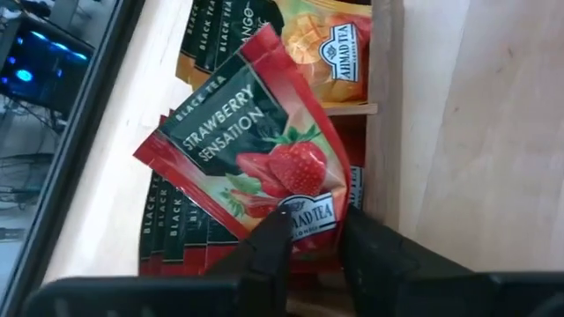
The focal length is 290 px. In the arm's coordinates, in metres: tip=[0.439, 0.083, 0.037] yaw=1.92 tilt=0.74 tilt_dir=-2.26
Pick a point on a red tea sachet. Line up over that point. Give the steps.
Red tea sachet: at (245, 149)
Going straight down, the gripper lands at: (310, 210)
Gap right in the picture: about -0.012 m
Gap up in the picture: about 0.018 m
Picture right, in the arm's axes = (cos(yaw), sin(yaw)) = (cos(1.92), sin(1.92)) = (-0.342, 0.940)
Picture up, in the arm's axes = (-sin(yaw), cos(yaw)) = (-0.940, -0.342)
Move = gap right * picture right + gap up * picture up = -0.012 * (-0.342, 0.940) + 0.018 * (-0.940, -0.342) = (-0.013, -0.017) m
Goal = tip + move = (0.439, 0.083) + (-0.013, -0.017) = (0.426, 0.066) m
Length of the move = sqrt((-0.013)^2 + (-0.017)^2) = 0.021 m
Lined up to begin with (within 0.02 m)? 0.021 >= 0.02, so no
